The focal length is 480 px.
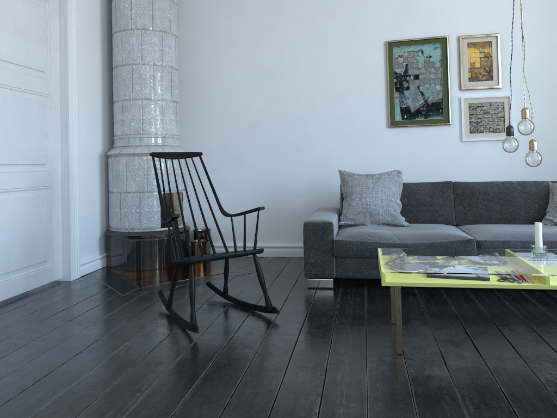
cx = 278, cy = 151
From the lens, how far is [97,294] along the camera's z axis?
342cm

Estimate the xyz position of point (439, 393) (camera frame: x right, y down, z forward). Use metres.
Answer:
(0.62, 0.93, 1.85)

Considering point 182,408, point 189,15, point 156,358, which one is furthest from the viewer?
point 189,15

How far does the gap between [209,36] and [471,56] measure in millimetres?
2514

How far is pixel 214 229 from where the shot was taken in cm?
477

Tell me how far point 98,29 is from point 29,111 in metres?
1.22

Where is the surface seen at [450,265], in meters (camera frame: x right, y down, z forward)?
(3.30, 2.18, 9.22)

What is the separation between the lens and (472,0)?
438cm

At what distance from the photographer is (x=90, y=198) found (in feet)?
13.8

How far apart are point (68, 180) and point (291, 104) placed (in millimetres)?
2097

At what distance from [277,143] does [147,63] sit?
55.7 inches

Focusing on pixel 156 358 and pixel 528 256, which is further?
pixel 528 256

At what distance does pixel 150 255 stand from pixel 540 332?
300 cm

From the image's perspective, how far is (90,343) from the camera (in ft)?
8.13

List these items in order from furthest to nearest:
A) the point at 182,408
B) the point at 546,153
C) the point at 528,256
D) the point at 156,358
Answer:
the point at 528,256 → the point at 546,153 → the point at 156,358 → the point at 182,408

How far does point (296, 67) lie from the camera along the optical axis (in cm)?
465

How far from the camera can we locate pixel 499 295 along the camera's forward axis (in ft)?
10.4

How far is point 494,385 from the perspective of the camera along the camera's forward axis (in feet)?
6.28

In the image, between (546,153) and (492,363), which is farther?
(546,153)

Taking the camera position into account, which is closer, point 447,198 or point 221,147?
point 447,198

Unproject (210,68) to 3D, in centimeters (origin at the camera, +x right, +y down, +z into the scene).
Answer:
(-68, -83, 481)

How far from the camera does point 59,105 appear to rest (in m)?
3.89

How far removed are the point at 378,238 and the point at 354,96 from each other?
1628mm
